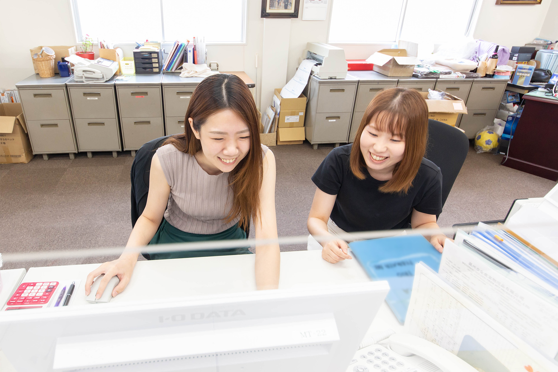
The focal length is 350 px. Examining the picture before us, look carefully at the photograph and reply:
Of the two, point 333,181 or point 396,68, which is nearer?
point 333,181

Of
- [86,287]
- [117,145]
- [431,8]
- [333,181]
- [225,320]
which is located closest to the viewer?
[225,320]

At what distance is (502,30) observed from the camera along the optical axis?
421cm

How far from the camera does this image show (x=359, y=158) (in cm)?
128

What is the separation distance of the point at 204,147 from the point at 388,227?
79 centimetres

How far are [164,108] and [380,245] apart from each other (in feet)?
8.52

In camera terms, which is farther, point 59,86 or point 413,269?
point 59,86

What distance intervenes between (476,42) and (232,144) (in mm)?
4010

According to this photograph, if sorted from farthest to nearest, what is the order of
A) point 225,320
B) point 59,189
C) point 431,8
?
point 431,8
point 59,189
point 225,320

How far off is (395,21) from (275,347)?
433cm

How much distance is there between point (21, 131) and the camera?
9.88 ft

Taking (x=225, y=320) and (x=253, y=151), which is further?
(x=253, y=151)

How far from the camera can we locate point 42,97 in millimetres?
2910

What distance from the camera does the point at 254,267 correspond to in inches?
40.2

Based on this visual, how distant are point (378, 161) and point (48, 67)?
3121 millimetres

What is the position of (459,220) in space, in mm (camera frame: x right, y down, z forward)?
(1317, 248, 2559)

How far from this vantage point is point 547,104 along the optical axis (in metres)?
3.13

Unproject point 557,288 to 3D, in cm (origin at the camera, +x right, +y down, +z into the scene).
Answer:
(53, 20, 67)

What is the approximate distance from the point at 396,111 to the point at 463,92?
3099 millimetres

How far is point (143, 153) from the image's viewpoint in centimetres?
122

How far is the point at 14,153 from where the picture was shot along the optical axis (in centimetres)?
303

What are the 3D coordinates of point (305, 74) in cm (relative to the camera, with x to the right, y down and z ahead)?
(27, -113, 355)

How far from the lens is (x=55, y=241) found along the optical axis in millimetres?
2105
